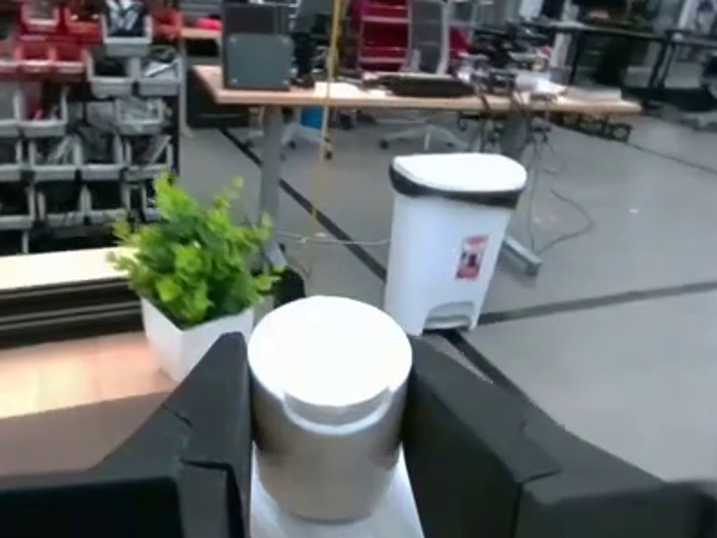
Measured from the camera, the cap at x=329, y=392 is 9 cm away.
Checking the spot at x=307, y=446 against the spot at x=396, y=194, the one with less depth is the spot at x=307, y=446.
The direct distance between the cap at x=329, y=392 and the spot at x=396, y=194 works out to 193 cm.
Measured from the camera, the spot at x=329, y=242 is 279 cm away.
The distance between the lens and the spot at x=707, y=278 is 299 cm.
